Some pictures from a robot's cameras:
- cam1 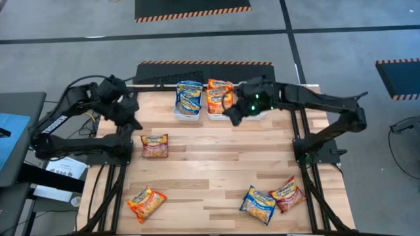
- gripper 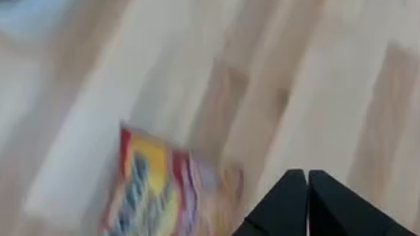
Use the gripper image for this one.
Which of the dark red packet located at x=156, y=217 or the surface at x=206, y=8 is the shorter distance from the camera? the dark red packet located at x=156, y=217
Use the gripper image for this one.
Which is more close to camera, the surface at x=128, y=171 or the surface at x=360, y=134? the surface at x=128, y=171
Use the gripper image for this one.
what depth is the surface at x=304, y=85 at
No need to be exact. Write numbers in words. forty-two centimetres
